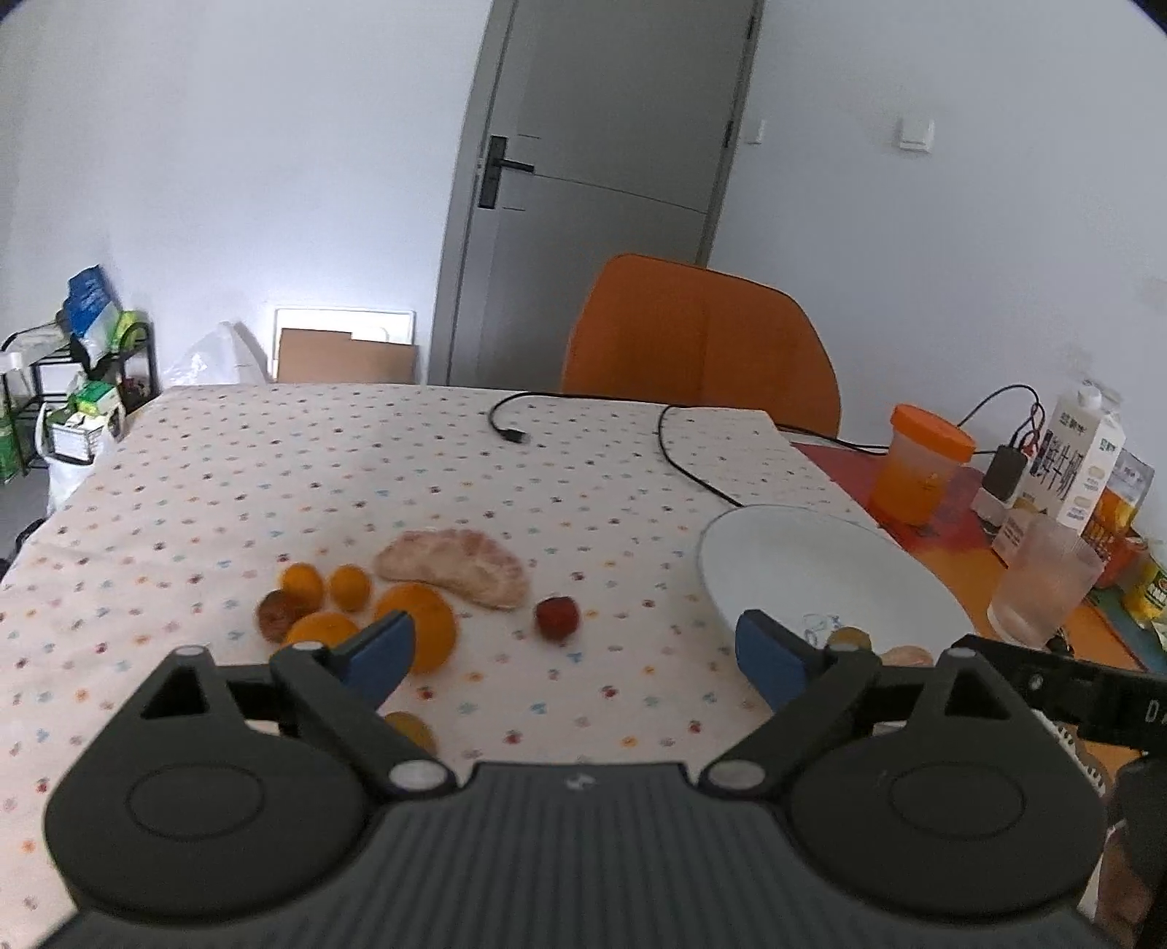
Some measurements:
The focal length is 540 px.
how wide the cherry tomato at (556, 617) is? (in millimeters) 24 millimetres
Tell me how far into the scene the tablecloth at (365, 475) sits, measured from the camera. (in millimeters) 384 millimetres
Based on this photo, what's the distance between the tablecloth at (365, 475) and the peeled half citrus at (456, 566)? (in millimeters) 133 millimetres
